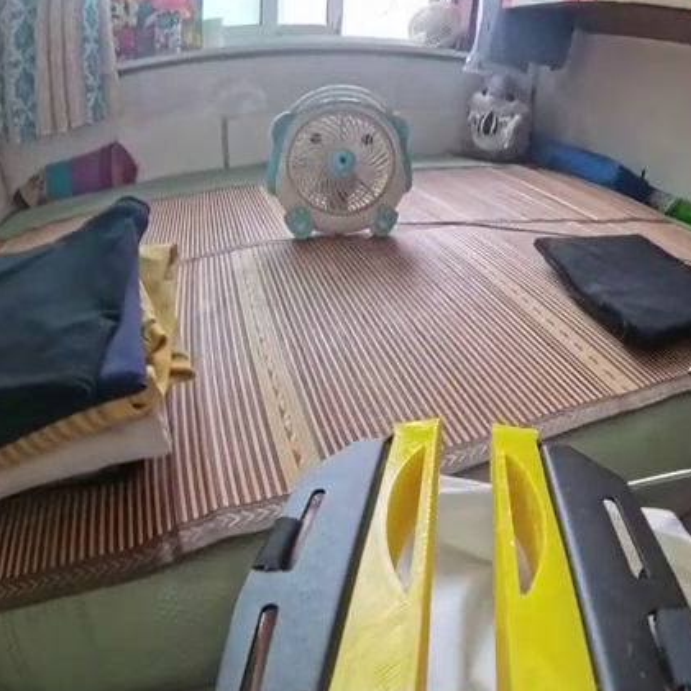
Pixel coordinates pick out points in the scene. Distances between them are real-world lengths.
The distance separating the spot at pixel <215, 568> and the spot at pixel <104, 334> is roughly 278 mm.
The offset in depth of the spot at pixel <388, 91> relative to the spot at pixel <327, 419> is 1607 mm.
Relative to the camera, the spot at pixel <178, 668> sits at a depth of 427 mm.
